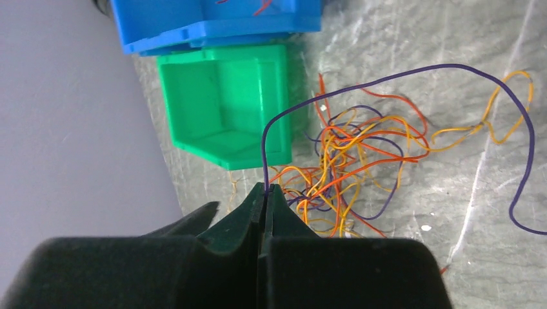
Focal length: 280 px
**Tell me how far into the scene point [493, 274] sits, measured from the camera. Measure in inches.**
Approx. 8.2 inches.

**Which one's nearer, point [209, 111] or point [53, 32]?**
Point [209, 111].

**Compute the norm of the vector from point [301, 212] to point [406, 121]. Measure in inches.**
Approx. 6.9 inches.

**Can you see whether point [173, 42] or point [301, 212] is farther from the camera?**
Point [301, 212].

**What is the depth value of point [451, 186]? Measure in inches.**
Approx. 8.3 inches.

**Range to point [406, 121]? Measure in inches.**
Approx. 8.8 inches.

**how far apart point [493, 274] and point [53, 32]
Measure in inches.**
Approx. 32.8 inches.

